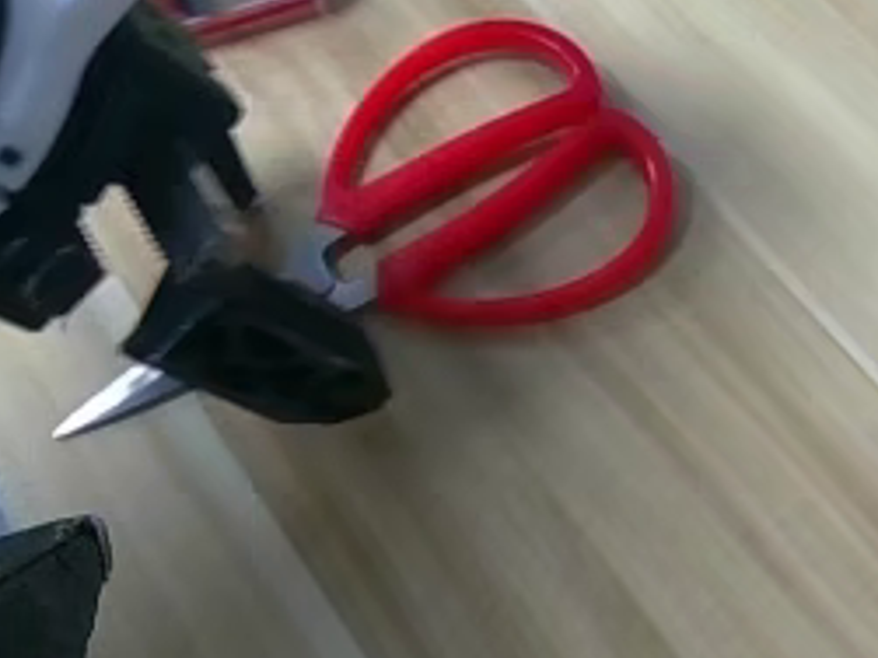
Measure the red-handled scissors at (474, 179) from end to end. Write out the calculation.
Real size ≈ 9.2 cm
Edges: (344, 128), (663, 254)
Size in pixels = √((663 - 344)² + (254 - 128)²) = 343 px
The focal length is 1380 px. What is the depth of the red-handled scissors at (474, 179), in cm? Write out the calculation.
Depth = focal length × real size / size in pixels = 1380 × 9.2 / 343 = 37.0 cm
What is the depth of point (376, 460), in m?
0.326
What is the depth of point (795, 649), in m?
0.300
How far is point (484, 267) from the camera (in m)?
0.348
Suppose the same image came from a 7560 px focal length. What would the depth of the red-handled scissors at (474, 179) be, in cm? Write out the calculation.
Depth = focal length × real size / size in pixels = 7560 × 9.2 / 343 = 202.8 cm
